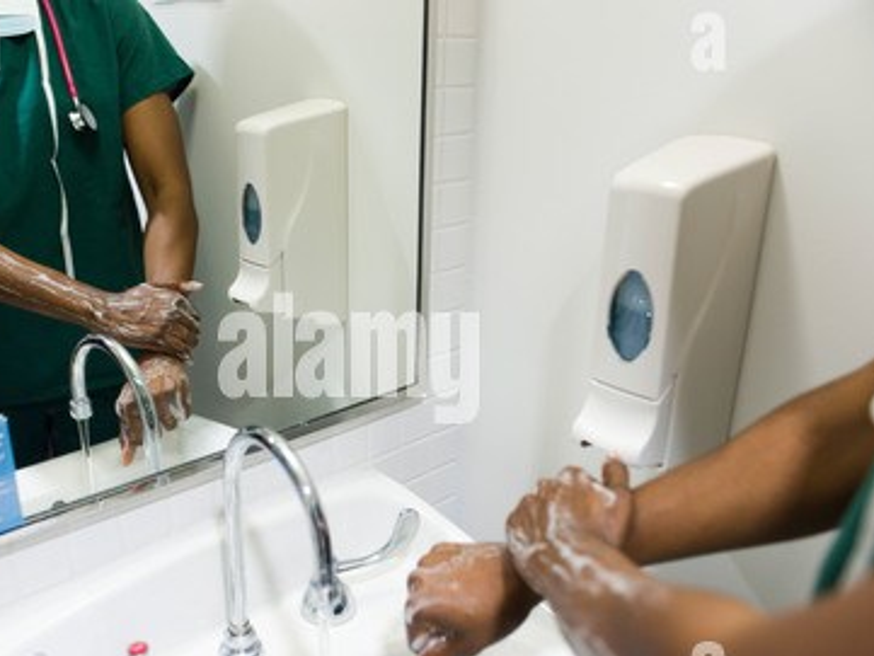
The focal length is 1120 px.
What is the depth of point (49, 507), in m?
0.956
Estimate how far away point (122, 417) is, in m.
1.026
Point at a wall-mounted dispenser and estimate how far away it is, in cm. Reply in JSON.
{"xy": [676, 298], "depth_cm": 90.6}
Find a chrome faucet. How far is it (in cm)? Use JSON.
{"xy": [325, 565], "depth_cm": 82.7}
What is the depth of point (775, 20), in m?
0.870
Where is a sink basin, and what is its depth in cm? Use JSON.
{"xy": [291, 645], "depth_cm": 100.3}
